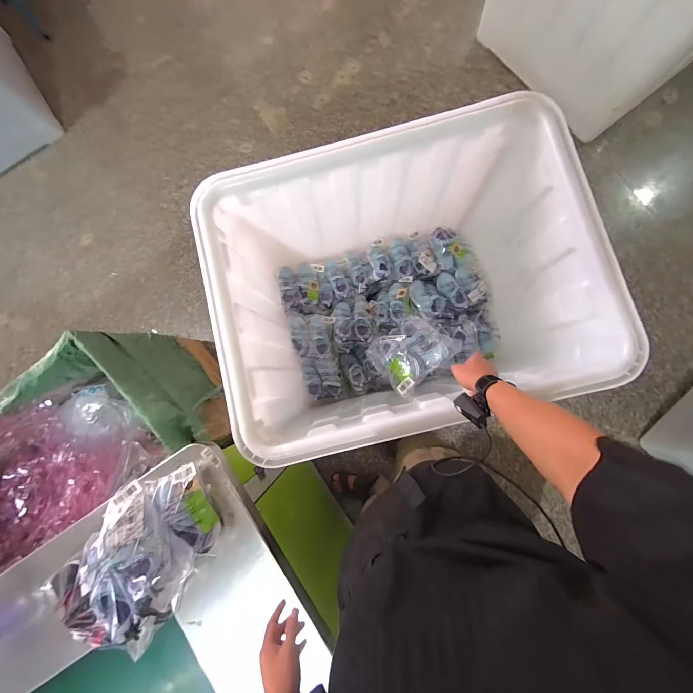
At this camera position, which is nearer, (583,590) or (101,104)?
(583,590)

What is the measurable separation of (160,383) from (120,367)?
105 millimetres

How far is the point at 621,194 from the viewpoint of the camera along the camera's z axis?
1.311 m

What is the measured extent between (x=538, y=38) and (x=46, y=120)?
2438 mm

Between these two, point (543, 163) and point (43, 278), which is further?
point (43, 278)

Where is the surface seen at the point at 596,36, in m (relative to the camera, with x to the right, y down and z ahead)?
(0.905, -1.122, 1.070)

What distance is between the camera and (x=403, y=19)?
60.25 inches

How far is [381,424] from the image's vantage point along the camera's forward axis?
716mm

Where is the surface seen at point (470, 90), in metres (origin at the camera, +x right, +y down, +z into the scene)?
(0.607, -1.256, 1.452)

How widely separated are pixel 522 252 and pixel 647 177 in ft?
3.155

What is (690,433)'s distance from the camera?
1101 millimetres

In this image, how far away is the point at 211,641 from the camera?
0.635 meters

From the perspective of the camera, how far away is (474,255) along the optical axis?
3.934 ft

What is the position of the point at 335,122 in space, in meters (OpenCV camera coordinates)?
(-0.053, -1.134, 1.500)

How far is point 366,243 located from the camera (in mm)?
1232

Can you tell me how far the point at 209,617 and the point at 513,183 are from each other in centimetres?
136.2

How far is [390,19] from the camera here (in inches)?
60.82

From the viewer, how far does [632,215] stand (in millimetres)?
1300

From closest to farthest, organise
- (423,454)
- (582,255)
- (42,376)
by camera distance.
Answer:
1. (423,454)
2. (582,255)
3. (42,376)

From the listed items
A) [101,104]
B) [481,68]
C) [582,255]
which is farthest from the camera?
[101,104]

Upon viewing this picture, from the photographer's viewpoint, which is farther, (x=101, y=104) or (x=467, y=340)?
(x=101, y=104)

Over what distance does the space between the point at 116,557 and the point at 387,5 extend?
8.127 feet

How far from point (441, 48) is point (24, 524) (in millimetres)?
2644
